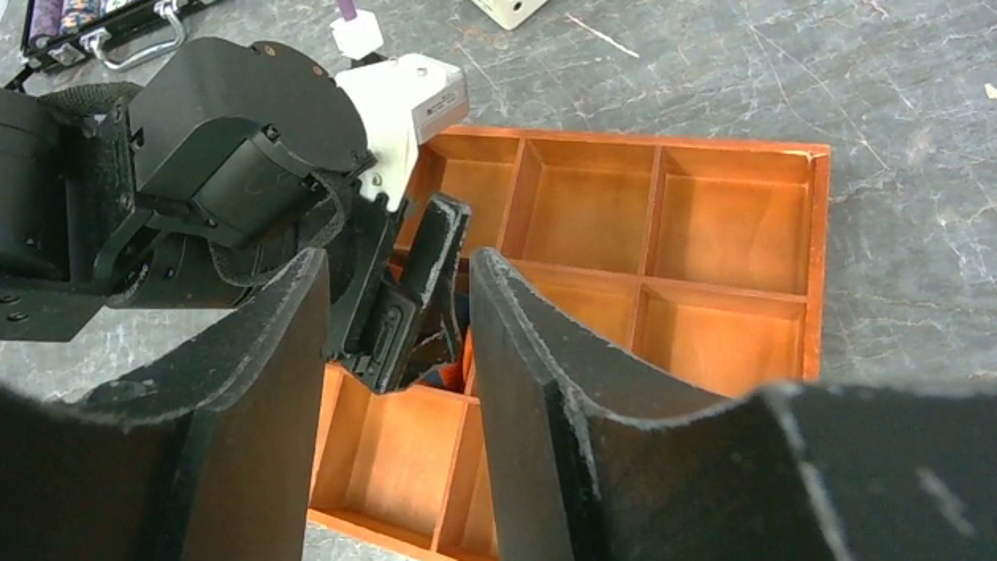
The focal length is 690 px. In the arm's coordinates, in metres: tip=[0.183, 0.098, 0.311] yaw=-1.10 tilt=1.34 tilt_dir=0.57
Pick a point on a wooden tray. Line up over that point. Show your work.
Wooden tray: pixel (658, 230)
Where the gripper would land: (605, 409)
Offset right in the picture ≈ 0.045 m
Offset up in the picture ≈ 0.103 m
Picture right, in the arm's axes = (cos(yaw), sin(yaw)) = (cos(-1.10), sin(-1.10)) = (0.454, -0.891)
Picture up, in the arm's axes = (-sin(yaw), cos(yaw)) = (0.891, 0.454)
Move = offset right · picture right + offset up · picture up = 0.045 · (0.454, -0.891) + 0.103 · (0.891, 0.454) = (0.112, 0.007) m
Goal = tip + move = (0.183, 0.098) + (0.112, 0.007) = (0.295, 0.105) m
Distance to move = √(0.112² + 0.007²) = 0.112 m
Already lined up (within 0.02 m)? 0.112 ≥ 0.02, so no
